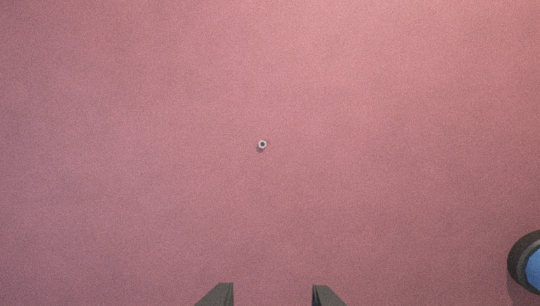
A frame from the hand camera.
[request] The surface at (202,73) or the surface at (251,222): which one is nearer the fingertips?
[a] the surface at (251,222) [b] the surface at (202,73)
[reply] a
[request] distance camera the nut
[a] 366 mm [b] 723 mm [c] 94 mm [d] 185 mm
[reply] a
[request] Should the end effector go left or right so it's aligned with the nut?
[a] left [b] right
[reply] a
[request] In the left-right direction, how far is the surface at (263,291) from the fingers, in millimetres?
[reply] left 15 mm
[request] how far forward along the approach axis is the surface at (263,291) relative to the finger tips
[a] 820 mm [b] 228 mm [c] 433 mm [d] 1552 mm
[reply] b
